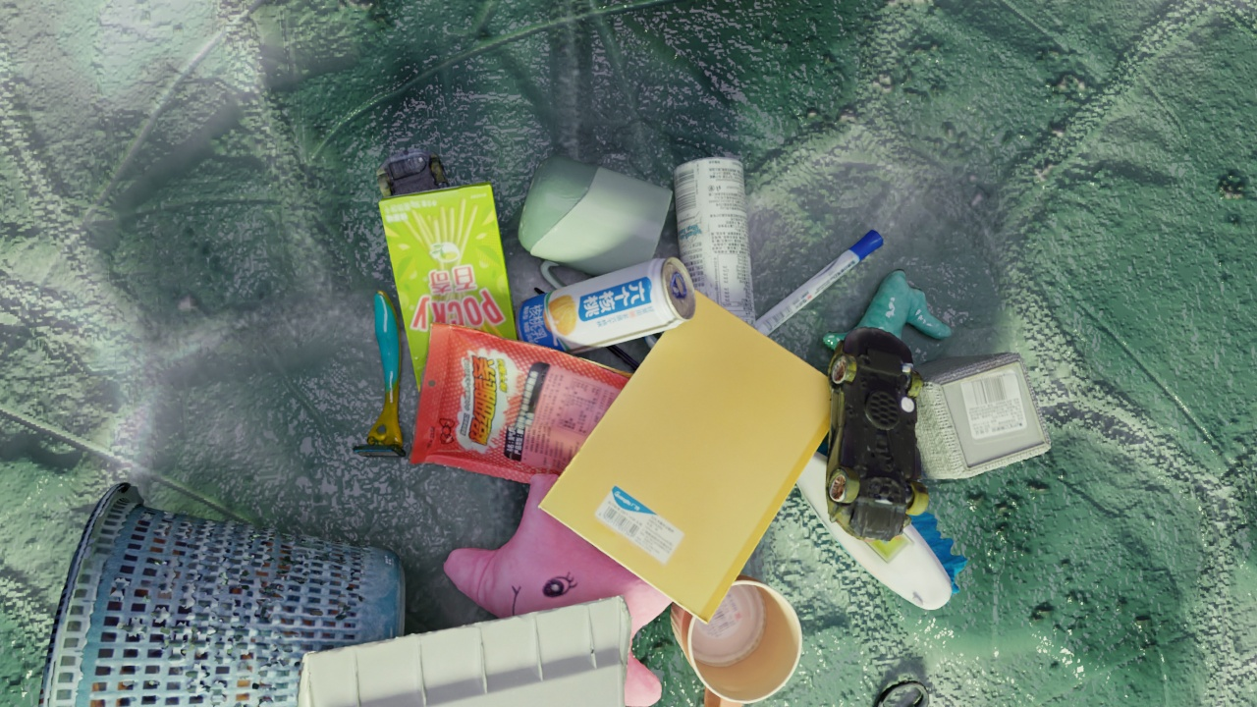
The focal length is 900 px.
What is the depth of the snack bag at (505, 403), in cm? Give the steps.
Endpoints: (428, 348), (627, 382)
Real size ≈ 15.7 cm
Size in pixels = √((627 - 428)² + (382 - 348)²) = 202 px
Distance from the camera = focal length × real size / size in pixels = 900 × 15.7 / 202 = 70.0 cm
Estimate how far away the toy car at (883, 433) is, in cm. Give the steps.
Endpoints: (877, 328), (876, 540)
Real size ≈ 15.4 cm
Size in pixels = √((877 - 876)² + (540 - 328)²) = 212 px
Distance from the camera = focal length × real size / size in pixels = 900 × 15.4 / 212 = 65.4 cm
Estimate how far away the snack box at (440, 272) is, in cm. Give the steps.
Endpoints: (382, 198), (419, 386)
Real size ≈ 14.9 cm
Size in pixels = √((419 - 382)² + (386 - 198)²) = 192 px
Distance from the camera = focal length × real size / size in pixels = 900 × 14.9 / 192 = 69.8 cm
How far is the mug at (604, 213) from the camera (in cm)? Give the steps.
Endpoints: (521, 211), (655, 251)
Real size ≈ 11.3 cm
Size in pixels = √((655 - 521)² + (251 - 211)²) = 140 px
Distance from the camera = focal length × real size / size in pixels = 900 × 11.3 / 140 = 72.6 cm
